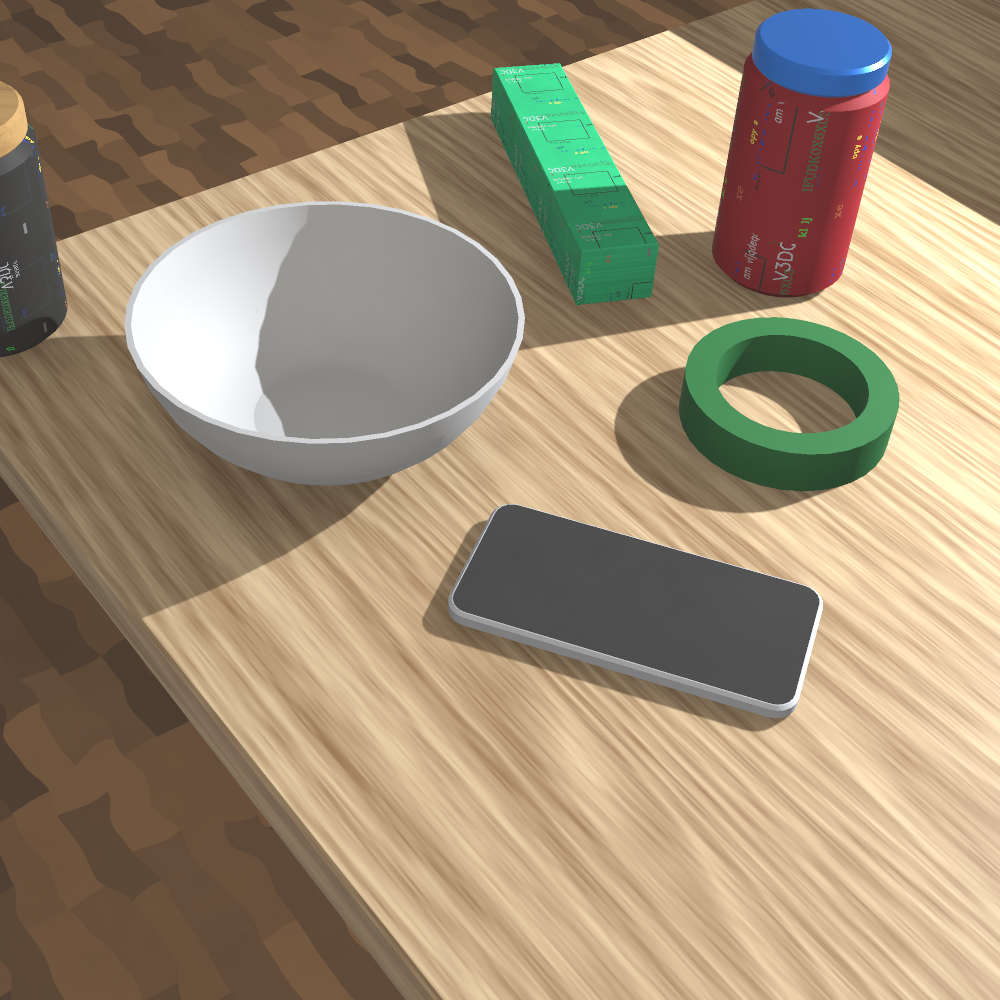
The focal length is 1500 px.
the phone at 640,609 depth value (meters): 0.651
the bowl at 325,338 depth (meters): 0.773
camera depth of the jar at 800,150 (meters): 0.764
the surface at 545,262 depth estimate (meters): 0.847
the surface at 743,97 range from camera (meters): 0.777
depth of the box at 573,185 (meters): 0.840
